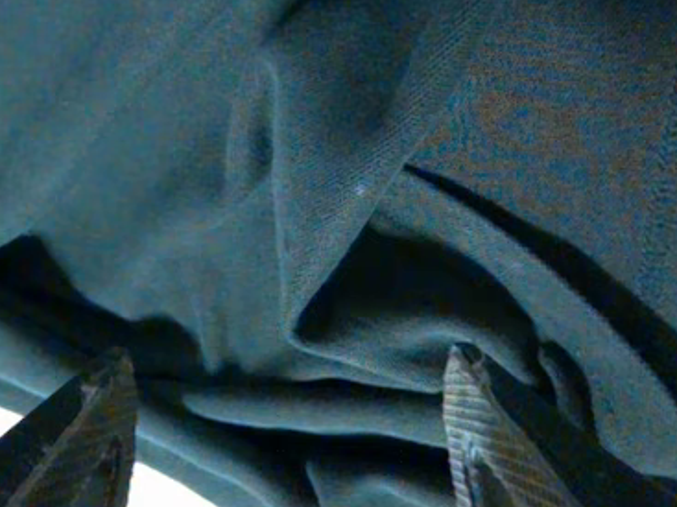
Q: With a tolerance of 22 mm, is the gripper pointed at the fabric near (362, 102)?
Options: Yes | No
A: No
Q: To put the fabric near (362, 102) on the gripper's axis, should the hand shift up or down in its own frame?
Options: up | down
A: up
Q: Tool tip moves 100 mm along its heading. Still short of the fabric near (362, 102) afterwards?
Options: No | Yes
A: No
